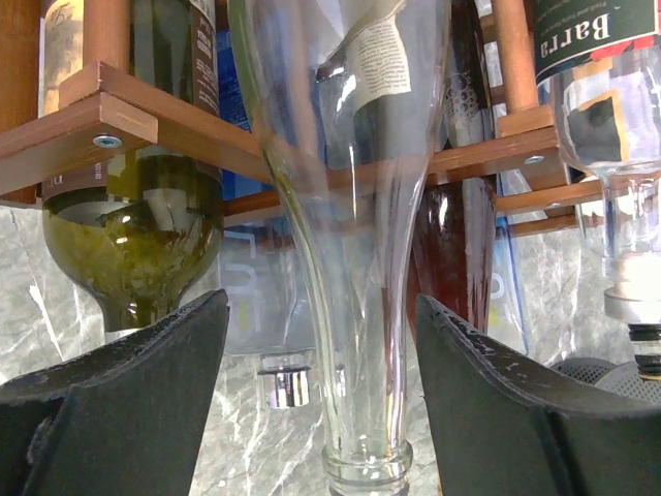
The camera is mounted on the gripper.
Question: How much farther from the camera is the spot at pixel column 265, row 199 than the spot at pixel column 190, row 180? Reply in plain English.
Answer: 3.1 cm, approximately.

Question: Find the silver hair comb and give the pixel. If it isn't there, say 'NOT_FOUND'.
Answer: NOT_FOUND

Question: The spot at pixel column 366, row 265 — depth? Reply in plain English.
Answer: It's about 15.2 cm away.

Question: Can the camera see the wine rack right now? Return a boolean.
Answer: true

